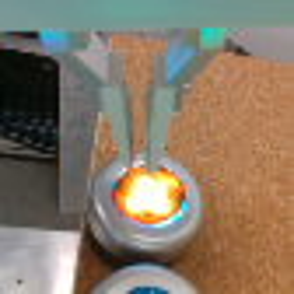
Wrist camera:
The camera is 217 millimetres above the table.
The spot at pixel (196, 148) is 0 millimetres above the table.
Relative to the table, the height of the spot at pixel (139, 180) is 43 millimetres.
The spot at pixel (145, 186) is 44 millimetres above the table.
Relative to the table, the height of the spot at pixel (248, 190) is 0 millimetres.
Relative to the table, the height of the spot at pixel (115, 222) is 39 millimetres.
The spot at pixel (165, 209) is 42 millimetres above the table.
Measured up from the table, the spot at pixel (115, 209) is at 41 millimetres.
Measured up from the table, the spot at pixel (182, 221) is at 40 millimetres.
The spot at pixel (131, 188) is 43 millimetres above the table.
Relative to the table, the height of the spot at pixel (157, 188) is 44 millimetres.
